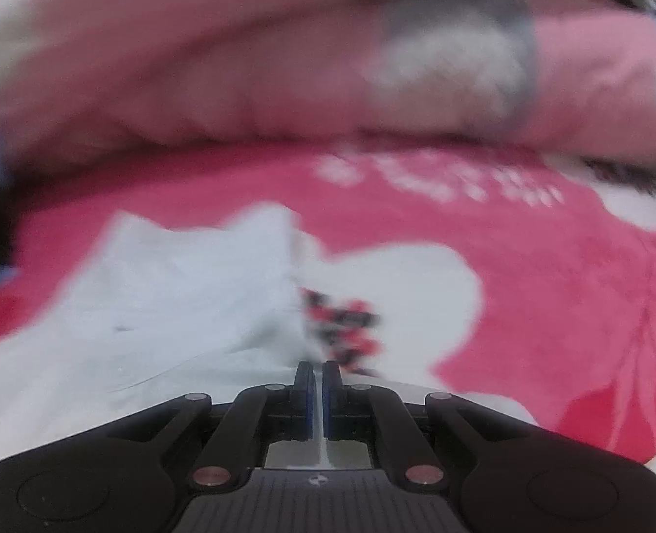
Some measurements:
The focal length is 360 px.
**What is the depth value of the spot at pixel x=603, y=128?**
Around 238 millimeters.

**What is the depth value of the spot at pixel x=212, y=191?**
Around 304 millimeters.

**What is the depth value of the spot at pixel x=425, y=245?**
Around 233 millimeters.

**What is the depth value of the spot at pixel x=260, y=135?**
Around 316 millimeters.

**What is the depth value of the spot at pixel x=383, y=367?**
Around 173 millimeters.

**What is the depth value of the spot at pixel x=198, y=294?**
Around 212 millimeters.

